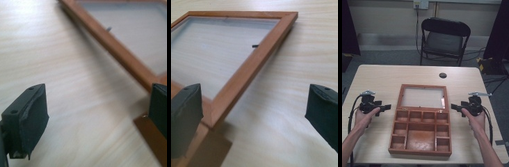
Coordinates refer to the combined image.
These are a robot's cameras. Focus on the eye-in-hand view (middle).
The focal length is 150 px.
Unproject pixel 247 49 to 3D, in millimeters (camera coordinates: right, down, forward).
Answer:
(-11, -52, 232)

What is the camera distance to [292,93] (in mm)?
173

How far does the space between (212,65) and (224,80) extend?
0.04 meters

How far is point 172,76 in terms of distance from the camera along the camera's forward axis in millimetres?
252

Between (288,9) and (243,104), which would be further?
(288,9)

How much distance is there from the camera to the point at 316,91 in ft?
0.29

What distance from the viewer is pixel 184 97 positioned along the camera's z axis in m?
0.08

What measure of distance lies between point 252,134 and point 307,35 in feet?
0.49

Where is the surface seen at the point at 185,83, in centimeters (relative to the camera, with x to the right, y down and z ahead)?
(-11.1, -0.1, 23.3)

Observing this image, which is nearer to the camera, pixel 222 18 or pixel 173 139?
pixel 173 139

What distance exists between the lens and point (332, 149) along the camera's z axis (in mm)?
136

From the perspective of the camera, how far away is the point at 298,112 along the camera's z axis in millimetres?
160

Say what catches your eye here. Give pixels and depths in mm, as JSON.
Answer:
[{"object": "lid", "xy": [209, 44], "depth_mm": 270}]

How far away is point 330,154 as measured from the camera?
134mm

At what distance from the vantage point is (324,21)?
21.6 centimetres

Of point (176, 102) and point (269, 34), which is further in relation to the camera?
point (269, 34)

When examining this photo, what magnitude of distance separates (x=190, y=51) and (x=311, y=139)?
0.25 m
